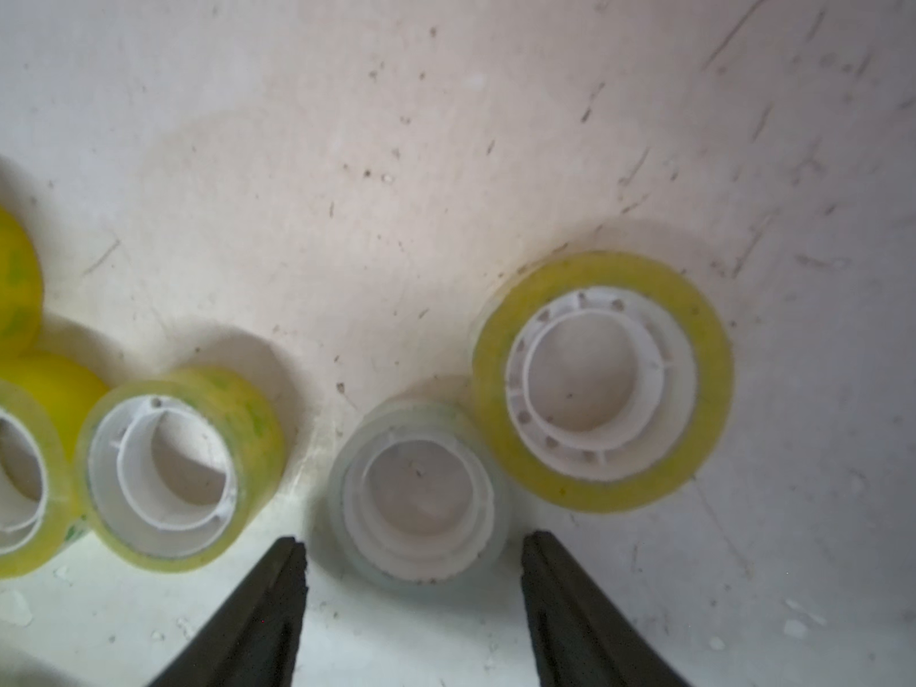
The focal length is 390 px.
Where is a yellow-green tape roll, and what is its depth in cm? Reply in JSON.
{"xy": [178, 473], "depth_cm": 10.1}
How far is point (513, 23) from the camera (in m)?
0.085
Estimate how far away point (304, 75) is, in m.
0.090
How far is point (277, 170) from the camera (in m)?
0.093
